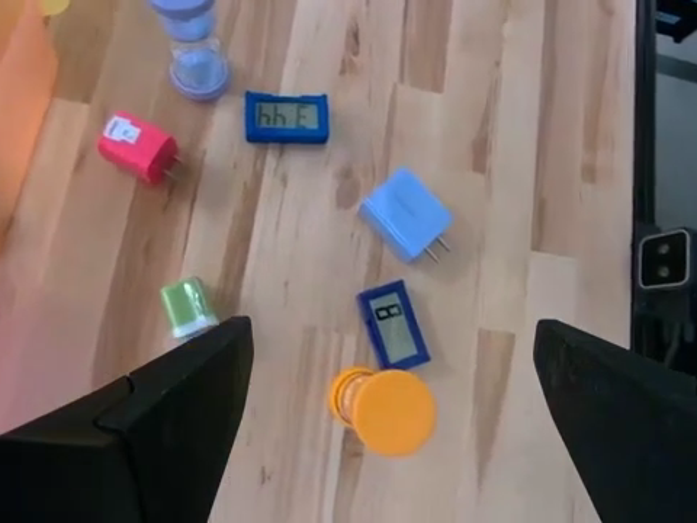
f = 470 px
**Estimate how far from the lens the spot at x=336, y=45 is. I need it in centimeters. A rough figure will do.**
39 cm.

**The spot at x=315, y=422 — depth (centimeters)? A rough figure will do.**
33 cm.

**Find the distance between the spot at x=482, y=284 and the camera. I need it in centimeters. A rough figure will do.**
37 cm.

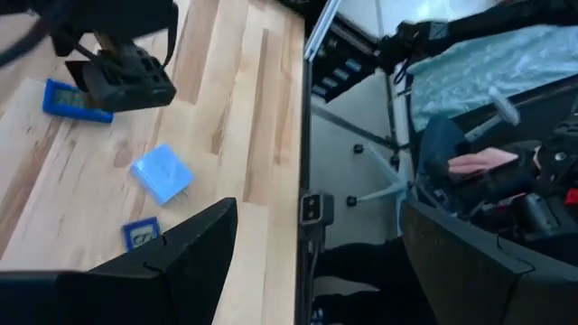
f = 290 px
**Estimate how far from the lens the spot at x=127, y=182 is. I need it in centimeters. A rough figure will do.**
33 cm.

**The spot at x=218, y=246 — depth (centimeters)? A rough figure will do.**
9 cm.

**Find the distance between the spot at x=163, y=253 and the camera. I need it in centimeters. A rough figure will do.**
6 cm.

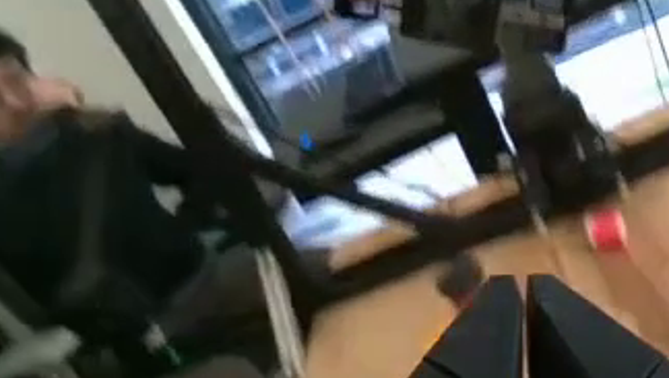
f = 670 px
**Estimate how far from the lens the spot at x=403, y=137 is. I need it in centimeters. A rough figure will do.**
112 cm.

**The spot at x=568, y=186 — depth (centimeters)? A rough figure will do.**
76 cm.

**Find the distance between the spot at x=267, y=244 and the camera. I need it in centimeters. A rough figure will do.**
83 cm.

